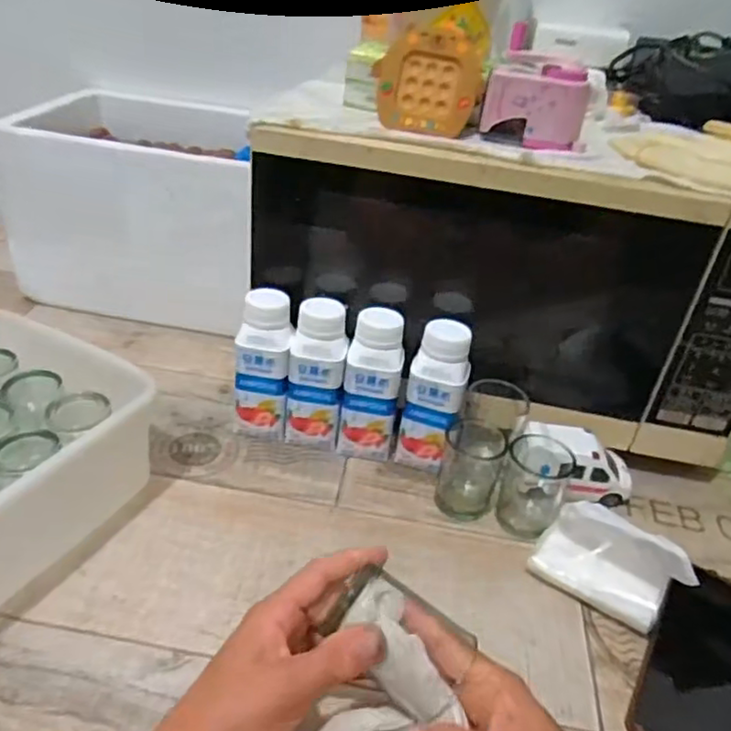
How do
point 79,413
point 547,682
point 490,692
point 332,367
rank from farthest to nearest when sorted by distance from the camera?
point 332,367 > point 79,413 > point 547,682 > point 490,692

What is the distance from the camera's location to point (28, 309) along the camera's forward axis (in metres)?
0.78

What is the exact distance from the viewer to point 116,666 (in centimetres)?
41.7

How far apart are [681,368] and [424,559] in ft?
0.91

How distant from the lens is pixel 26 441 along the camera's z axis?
48.4 cm

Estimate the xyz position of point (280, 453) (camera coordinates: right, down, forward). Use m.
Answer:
(-0.078, 0.081, 0.600)

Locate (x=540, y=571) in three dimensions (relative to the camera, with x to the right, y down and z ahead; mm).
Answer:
(134, 158, 500)

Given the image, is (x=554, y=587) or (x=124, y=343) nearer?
(x=554, y=587)

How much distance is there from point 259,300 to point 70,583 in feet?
0.85

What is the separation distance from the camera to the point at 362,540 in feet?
1.69

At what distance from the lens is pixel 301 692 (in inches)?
12.55

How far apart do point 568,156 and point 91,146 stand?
461mm

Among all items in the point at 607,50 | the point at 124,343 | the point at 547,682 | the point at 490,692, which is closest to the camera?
the point at 490,692

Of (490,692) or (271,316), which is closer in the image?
(490,692)

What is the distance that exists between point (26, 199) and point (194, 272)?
19.6 cm

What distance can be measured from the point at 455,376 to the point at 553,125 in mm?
212

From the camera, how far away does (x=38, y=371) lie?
53.9 centimetres

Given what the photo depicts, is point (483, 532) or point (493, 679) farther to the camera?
point (483, 532)

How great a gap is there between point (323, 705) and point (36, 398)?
332mm

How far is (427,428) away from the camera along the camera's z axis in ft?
1.88

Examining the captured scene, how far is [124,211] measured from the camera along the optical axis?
2.266ft

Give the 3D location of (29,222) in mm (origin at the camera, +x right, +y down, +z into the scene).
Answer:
(-371, -158, 719)

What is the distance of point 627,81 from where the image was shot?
25.89 inches
